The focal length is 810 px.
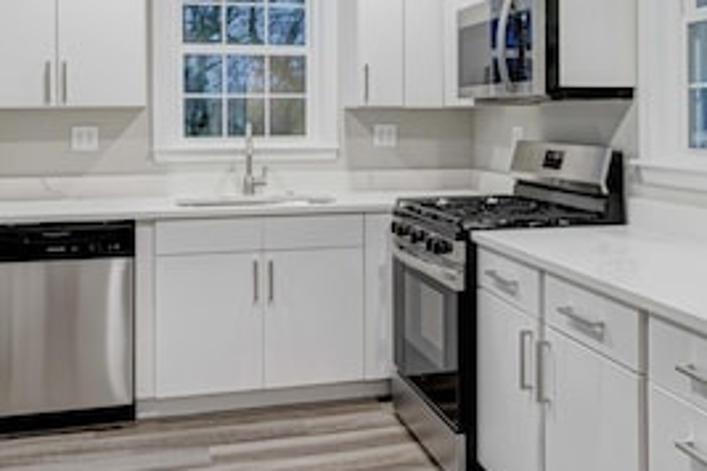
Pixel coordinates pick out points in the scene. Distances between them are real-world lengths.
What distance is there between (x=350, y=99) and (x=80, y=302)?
164cm

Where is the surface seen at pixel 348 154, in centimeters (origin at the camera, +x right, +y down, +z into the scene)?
(-3, -46, 446)

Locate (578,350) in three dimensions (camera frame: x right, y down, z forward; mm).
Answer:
(600, 295, 2202)

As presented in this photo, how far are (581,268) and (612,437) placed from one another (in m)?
0.42

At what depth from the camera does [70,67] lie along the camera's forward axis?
376cm

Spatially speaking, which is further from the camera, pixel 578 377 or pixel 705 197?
pixel 705 197

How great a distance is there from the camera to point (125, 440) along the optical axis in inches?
139

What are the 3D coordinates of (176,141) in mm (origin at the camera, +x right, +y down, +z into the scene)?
(-931, -509, 4276)

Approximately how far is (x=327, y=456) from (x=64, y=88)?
6.65 feet

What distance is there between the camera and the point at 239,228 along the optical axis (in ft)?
12.0

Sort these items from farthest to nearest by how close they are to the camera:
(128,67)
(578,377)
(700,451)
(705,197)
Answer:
(128,67) > (705,197) > (578,377) > (700,451)

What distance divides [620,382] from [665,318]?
266 millimetres

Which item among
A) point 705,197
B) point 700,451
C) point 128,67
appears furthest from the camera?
point 128,67

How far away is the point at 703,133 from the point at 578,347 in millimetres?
1045

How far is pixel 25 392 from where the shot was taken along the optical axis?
3.56 m

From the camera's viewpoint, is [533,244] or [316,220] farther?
[316,220]

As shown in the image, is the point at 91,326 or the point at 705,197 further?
the point at 91,326

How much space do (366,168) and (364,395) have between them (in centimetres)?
123

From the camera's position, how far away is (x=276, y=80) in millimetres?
4425

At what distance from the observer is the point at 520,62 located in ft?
10.00

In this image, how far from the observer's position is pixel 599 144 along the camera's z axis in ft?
10.6

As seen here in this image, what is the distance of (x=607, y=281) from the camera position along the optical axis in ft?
6.64

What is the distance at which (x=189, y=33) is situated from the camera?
426cm
